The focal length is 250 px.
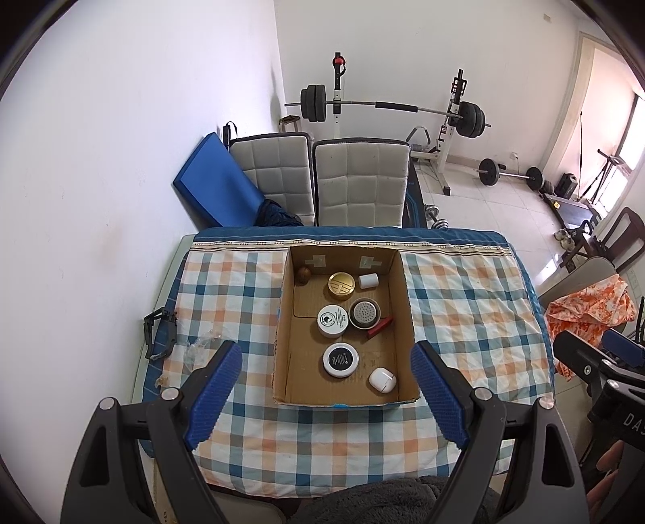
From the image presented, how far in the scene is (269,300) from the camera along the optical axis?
624 mm

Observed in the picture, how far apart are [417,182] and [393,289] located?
5.061 feet

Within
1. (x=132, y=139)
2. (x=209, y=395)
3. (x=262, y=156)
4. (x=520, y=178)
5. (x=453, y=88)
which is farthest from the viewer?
(x=520, y=178)

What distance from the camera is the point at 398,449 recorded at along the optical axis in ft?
1.338

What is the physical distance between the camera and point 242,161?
1.041m

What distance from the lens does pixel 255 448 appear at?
1.388ft

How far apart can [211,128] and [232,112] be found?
25.3cm

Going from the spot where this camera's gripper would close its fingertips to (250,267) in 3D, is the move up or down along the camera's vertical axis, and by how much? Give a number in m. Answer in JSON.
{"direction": "up", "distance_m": 0.054}

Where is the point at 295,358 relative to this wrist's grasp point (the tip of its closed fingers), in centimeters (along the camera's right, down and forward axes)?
(-6.5, 15.5, 40.4)

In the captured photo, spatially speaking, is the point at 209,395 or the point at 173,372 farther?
the point at 173,372

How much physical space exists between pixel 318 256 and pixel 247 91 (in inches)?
48.97

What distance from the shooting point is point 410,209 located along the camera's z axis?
1.690 metres

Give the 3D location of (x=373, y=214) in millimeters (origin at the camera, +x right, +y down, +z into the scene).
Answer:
(230, -284, 1137)

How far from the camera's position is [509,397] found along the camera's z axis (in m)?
0.432

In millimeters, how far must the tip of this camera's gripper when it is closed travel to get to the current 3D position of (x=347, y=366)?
400

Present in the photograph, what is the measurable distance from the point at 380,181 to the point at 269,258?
619mm

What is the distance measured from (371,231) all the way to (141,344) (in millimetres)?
791

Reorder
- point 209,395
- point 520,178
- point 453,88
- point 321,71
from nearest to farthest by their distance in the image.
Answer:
point 209,395
point 453,88
point 321,71
point 520,178

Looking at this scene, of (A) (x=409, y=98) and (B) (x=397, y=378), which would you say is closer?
(B) (x=397, y=378)

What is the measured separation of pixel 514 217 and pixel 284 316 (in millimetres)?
2450

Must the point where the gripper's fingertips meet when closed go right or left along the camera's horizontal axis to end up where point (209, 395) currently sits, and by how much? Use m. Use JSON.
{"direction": "left", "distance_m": 0.045}

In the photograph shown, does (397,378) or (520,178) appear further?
(520,178)

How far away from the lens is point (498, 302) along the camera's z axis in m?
0.582

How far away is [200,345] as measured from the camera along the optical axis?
1.762 feet

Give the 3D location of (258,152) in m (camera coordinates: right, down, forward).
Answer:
(-0.307, -0.559, 1.017)

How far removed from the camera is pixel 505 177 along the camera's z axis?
224.6 centimetres

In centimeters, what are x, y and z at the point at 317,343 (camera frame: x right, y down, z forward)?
(-1.6, 15.9, 55.6)
